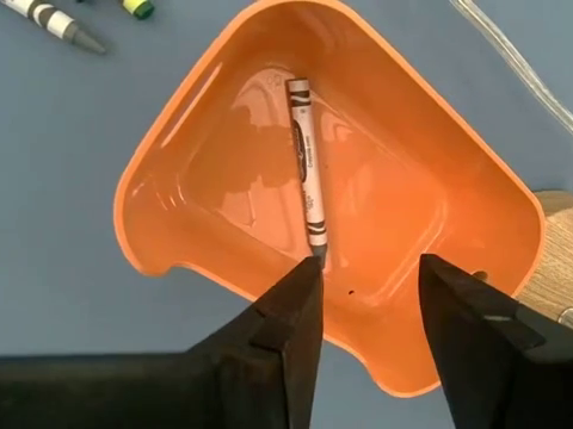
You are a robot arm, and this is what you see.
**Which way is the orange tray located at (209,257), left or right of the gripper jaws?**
left

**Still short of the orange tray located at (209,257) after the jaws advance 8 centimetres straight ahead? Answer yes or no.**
No.

